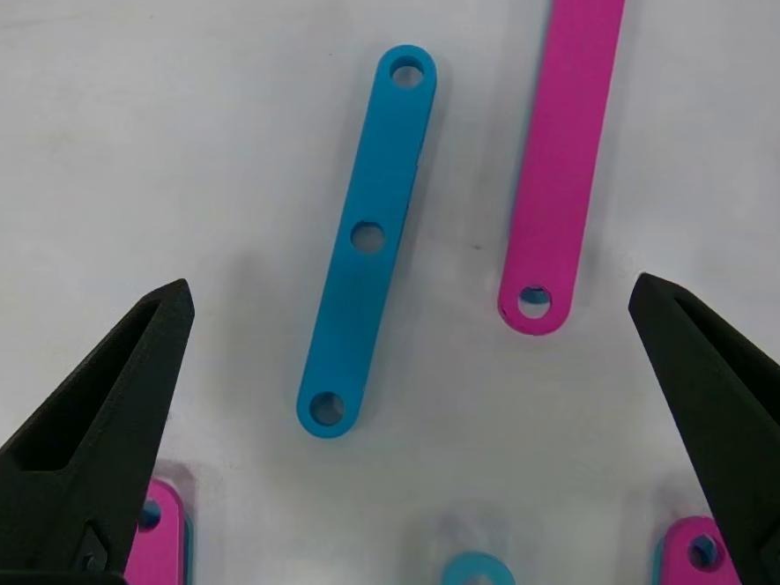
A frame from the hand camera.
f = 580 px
[request] If you extend the line from the long pink plastic strip seen at (581, 24) through the blue strip seen at (334, 378) beyond the blue strip seen at (334, 378), does it keep heading left or right horizontally?
[reply] left
[request] Working right-to-left across the frame, which of the blue strip seen at (334, 378) and the long pink plastic strip seen at (581, 24) gets handled last, the blue strip seen at (334, 378) or the long pink plastic strip seen at (581, 24)?
[reply] the blue strip
